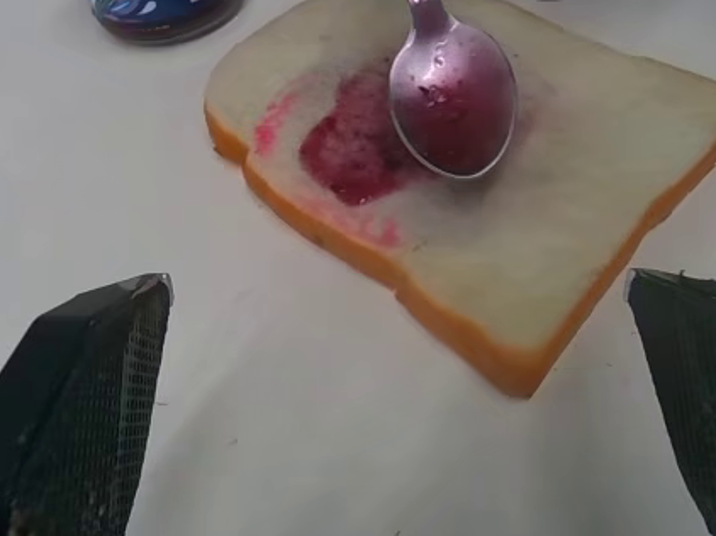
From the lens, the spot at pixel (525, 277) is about 6.1 inches away.
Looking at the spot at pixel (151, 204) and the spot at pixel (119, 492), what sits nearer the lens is the spot at pixel (119, 492).
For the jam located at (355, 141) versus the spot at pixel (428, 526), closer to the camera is the spot at pixel (428, 526).
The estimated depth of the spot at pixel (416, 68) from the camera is 6.0 inches.
